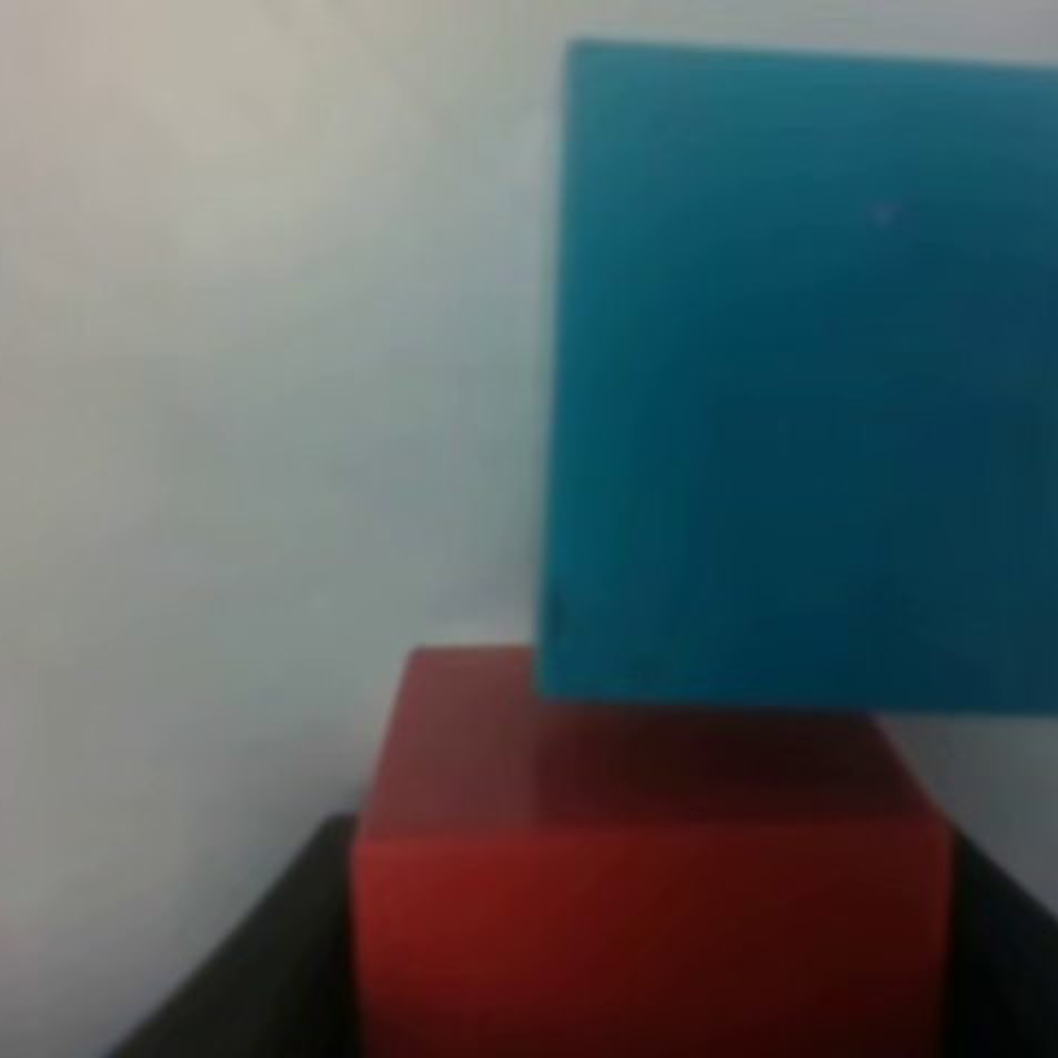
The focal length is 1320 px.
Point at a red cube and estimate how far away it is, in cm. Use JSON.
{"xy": [646, 880], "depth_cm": 9.8}
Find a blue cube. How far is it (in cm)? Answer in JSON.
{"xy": [876, 378], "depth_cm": 8.3}
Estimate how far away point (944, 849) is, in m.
0.10
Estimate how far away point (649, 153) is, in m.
0.08
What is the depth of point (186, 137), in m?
0.11
